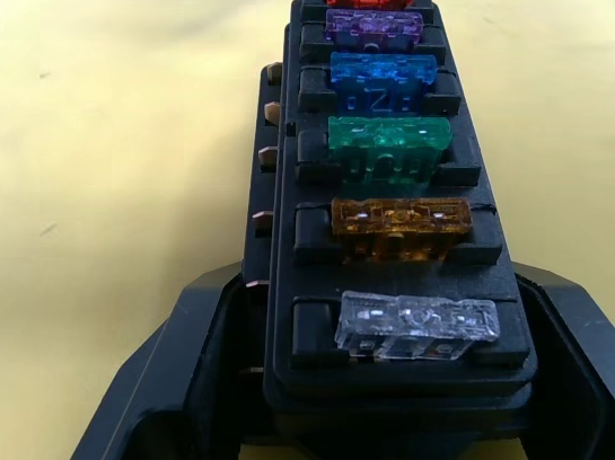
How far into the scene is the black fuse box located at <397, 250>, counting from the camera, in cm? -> Somewhere near 6.8 cm.
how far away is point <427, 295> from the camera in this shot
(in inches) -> About 2.6 in.
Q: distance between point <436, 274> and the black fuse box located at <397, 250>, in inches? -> It's about 0.3 in.
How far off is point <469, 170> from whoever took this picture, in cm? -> That's 7.9 cm.
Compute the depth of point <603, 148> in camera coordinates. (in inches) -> Maybe 5.2 in.
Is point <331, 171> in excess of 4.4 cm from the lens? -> yes
